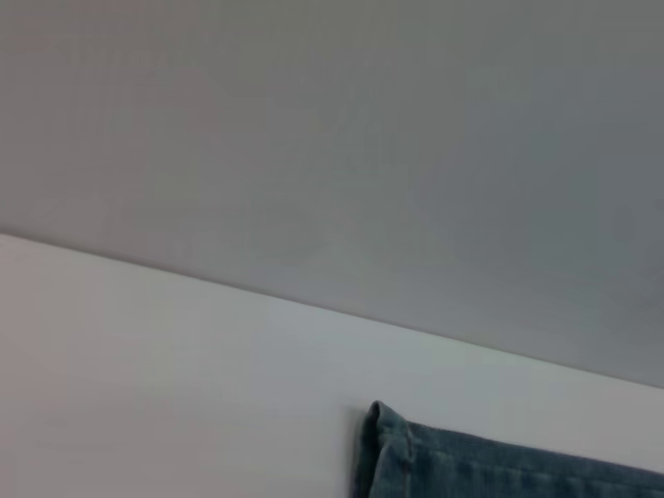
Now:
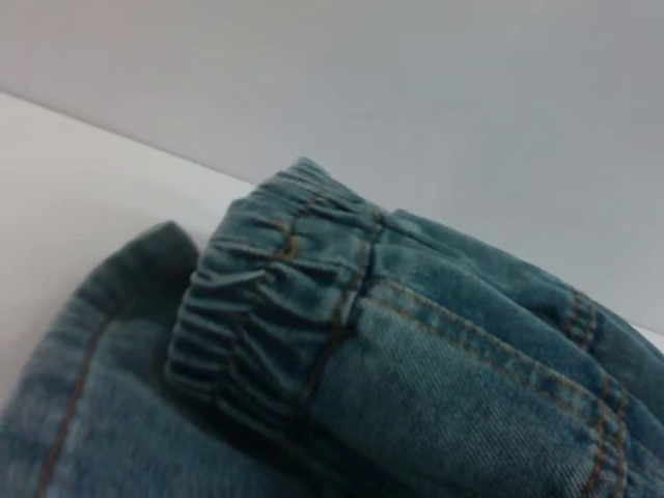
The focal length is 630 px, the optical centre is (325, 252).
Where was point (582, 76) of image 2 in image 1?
out of view
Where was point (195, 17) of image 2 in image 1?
[321, 214]
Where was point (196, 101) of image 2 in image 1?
[320, 282]
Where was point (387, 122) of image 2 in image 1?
[537, 288]
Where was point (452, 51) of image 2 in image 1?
[624, 222]
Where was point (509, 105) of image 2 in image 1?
out of view
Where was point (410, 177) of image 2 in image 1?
[560, 332]
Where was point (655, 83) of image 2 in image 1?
out of view
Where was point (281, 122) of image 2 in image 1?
[414, 294]
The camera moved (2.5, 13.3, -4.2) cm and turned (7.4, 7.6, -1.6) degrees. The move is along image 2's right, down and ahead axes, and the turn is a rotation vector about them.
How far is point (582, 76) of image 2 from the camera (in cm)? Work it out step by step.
In image 1: out of view, so can't triangulate
Depth by eye ≈ 35.0 cm
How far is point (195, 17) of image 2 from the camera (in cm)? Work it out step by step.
In image 1: (321, 214)
Lens distortion: small
Without the rotation = (321, 214) rotated by (-7.4, -7.6, 1.6) degrees = (237, 294)
Shift in y = 294 - 17 = 277 px
Pixels from centre = 294 - 252 = 42 px
Depth = (focal length × move down - pixels from centre × move ahead) / shift = (630 × 13.3 - 42 × (-4.2)) / 277 = (8379 - (-176.4)) / 277 = 8555.4 / 277 = 30.9 cm
